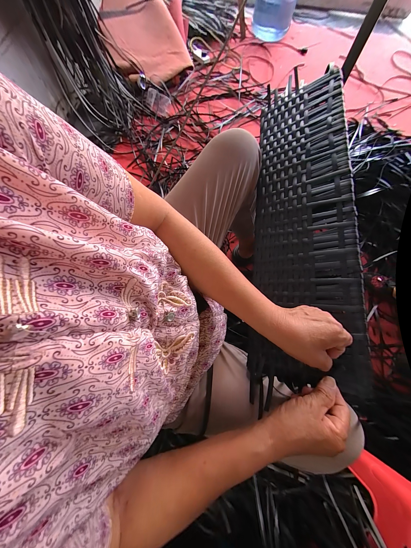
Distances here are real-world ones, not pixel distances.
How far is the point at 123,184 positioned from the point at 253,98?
1362mm

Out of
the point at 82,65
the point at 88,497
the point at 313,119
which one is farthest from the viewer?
the point at 82,65

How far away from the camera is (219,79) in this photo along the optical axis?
1188 millimetres

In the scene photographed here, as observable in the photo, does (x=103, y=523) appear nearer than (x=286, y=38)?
Yes

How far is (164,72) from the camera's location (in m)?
1.163

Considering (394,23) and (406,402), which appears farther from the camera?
(394,23)

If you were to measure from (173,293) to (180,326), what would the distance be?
42mm

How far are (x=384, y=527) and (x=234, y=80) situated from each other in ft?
6.279

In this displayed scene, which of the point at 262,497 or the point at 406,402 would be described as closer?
the point at 262,497

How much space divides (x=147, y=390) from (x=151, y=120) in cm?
136.5

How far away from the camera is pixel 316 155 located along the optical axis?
421 millimetres

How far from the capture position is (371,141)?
1033 mm

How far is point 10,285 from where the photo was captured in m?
0.111

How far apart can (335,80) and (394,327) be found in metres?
0.903

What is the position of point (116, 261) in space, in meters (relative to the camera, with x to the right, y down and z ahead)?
(-0.070, -0.010, 0.154)

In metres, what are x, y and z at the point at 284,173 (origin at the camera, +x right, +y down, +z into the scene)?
(0.182, -0.232, 0.449)

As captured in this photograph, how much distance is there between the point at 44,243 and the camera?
0.381ft

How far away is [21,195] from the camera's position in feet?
0.398

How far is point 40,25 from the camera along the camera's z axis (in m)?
0.792

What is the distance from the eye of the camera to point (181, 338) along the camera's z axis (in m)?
0.239

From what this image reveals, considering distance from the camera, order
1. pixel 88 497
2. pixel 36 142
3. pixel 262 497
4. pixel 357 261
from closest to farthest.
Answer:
1. pixel 36 142
2. pixel 88 497
3. pixel 357 261
4. pixel 262 497

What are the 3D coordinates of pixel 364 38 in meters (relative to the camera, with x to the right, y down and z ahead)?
(0.474, -0.702, 0.580)

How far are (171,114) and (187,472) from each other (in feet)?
4.714
